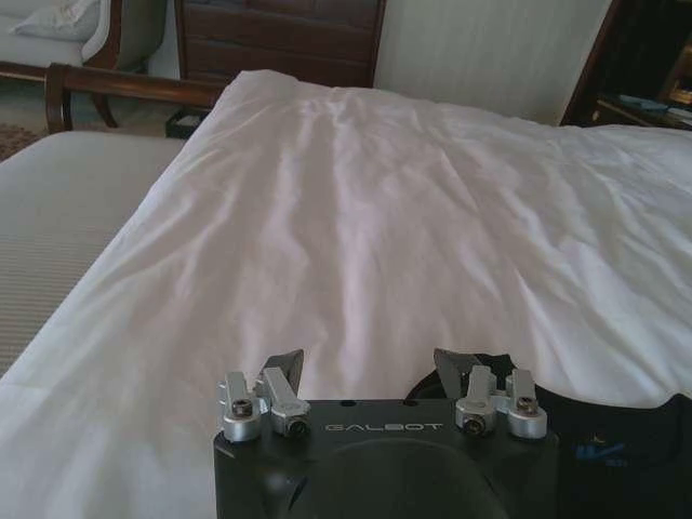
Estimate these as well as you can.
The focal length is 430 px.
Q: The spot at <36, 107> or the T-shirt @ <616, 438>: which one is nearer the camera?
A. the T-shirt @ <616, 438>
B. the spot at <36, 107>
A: A
